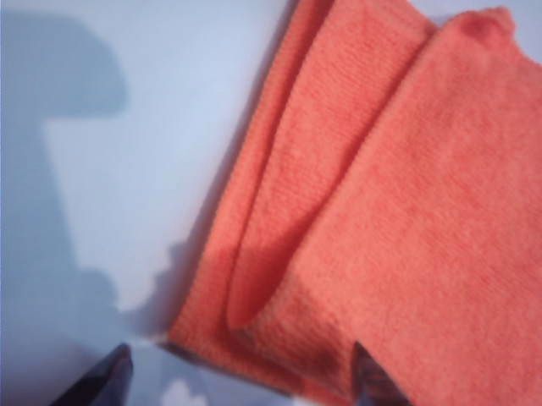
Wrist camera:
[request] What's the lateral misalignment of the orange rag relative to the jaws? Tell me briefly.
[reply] Around 4.3 cm right.
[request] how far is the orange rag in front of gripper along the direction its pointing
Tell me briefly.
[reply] 4.8 cm from the fingertips.
